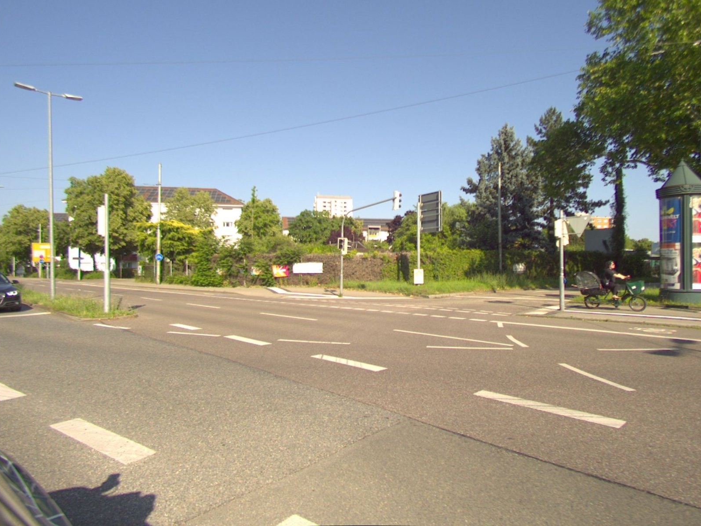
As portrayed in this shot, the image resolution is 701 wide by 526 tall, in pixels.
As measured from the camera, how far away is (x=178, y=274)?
3990 centimetres

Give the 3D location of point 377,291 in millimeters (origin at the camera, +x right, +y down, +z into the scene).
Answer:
(1659, 1673, 26627)

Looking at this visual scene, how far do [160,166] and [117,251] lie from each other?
25231 millimetres

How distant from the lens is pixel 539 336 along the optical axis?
9.05 meters

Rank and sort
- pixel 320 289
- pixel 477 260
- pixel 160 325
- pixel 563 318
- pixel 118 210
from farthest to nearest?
pixel 118 210 → pixel 477 260 → pixel 320 289 → pixel 563 318 → pixel 160 325

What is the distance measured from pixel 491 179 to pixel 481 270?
38.5 feet

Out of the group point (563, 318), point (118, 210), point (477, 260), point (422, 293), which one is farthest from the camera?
point (118, 210)

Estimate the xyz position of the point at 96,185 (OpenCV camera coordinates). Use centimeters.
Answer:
(-3534, -1056, 6229)

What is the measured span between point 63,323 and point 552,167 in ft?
89.6

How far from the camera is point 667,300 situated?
53.3ft

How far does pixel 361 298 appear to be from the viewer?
79.4 ft

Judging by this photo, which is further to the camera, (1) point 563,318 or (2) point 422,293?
(2) point 422,293

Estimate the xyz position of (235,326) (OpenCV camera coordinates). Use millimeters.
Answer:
(-2956, 1585, 11406)

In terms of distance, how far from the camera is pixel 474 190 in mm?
41831

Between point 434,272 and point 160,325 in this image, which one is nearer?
point 160,325

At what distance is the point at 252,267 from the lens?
32561mm

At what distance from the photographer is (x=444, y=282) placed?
2976 cm

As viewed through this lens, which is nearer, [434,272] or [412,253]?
[434,272]

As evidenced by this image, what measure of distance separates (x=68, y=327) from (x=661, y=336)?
46.9 feet

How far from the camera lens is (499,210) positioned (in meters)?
34.5

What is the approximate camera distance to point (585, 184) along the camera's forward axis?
27251 millimetres

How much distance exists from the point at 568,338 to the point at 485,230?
2715cm

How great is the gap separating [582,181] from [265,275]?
22.4m
